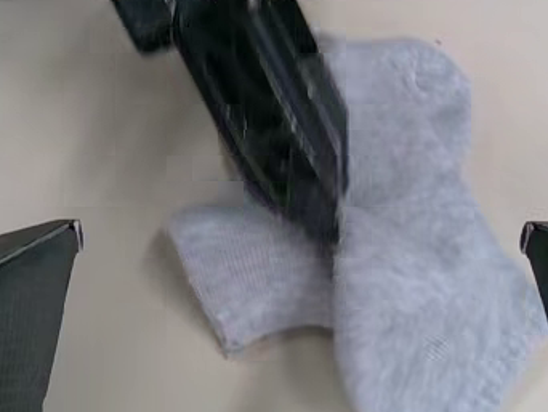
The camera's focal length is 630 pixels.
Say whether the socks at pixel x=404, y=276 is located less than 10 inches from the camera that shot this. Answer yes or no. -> yes
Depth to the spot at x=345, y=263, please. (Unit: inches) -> 7.4
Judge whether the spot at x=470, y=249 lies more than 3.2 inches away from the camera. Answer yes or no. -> yes
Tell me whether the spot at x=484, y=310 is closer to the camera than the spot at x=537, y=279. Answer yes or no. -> no
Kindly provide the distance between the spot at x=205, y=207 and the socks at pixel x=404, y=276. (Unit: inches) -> 2.6
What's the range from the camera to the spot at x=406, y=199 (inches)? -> 8.2
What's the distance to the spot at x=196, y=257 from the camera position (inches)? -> 7.6
